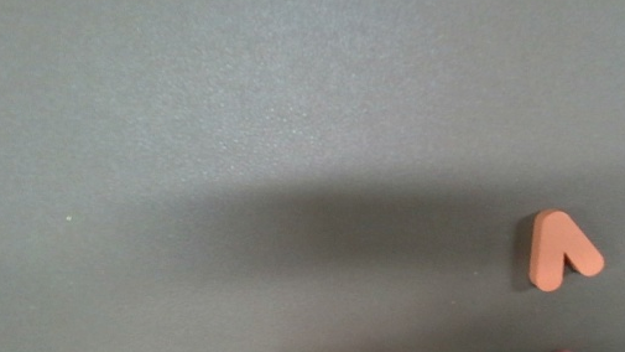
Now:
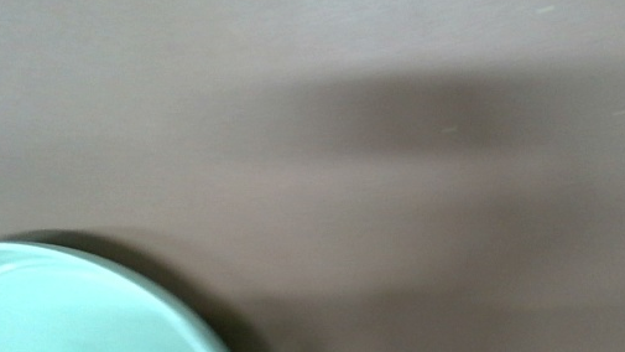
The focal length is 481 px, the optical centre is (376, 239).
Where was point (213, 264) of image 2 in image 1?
out of view
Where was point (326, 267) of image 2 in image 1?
out of view
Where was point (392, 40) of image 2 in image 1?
out of view
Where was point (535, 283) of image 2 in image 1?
out of view
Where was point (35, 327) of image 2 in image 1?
out of view
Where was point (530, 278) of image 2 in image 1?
out of view
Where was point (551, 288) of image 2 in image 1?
out of view
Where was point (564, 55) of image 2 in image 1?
out of view
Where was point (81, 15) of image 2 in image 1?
out of view
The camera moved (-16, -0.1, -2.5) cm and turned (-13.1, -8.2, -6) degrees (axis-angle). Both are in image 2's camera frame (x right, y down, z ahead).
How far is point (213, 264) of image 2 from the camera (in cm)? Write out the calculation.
Same point in image 1: out of view, so can't triangulate
Depth ≈ 21.9 cm
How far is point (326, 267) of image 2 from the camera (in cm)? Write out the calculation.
Same point in image 1: out of view, so can't triangulate
Depth ≈ 21.4 cm
